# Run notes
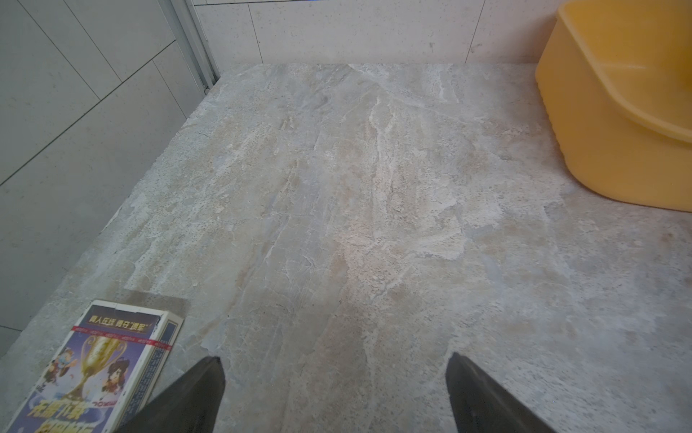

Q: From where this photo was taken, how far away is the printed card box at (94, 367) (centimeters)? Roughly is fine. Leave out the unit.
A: 14
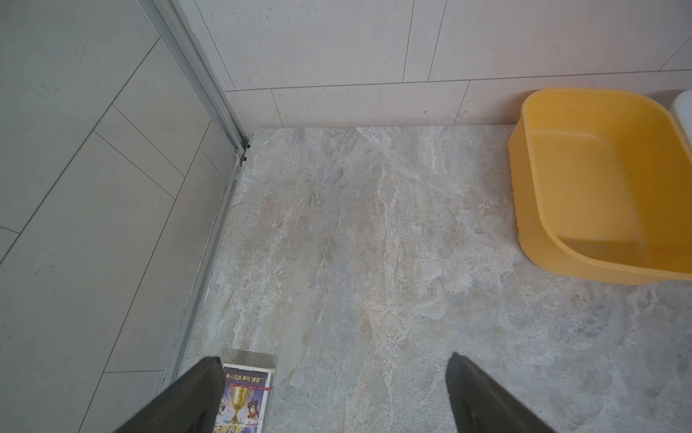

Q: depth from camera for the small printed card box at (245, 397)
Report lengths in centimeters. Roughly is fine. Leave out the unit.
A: 26
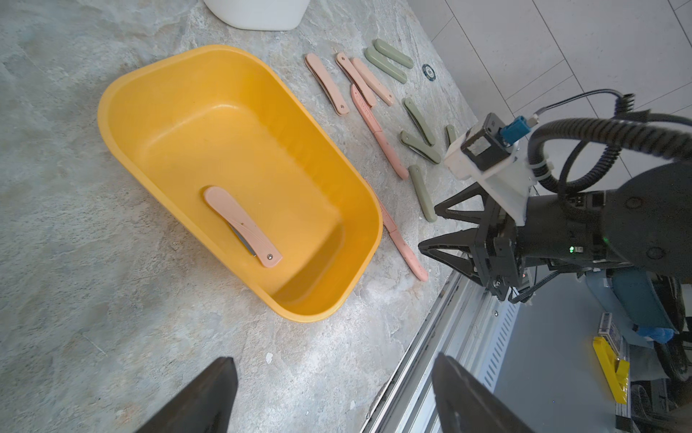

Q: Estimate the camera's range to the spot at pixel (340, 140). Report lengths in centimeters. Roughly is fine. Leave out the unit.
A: 36
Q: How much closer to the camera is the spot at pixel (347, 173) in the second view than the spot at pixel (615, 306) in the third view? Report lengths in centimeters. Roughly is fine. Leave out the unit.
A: 24
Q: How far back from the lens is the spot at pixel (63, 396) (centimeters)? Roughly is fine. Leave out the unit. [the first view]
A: 13
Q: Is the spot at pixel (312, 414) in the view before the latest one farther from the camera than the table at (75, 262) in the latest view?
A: yes
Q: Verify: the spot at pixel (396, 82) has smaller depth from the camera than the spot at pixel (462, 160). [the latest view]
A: no
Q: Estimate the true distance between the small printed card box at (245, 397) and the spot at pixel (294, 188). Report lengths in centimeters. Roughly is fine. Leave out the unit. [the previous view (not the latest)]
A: 26
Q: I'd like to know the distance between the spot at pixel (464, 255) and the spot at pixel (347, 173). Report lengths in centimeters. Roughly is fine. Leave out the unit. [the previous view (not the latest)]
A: 20
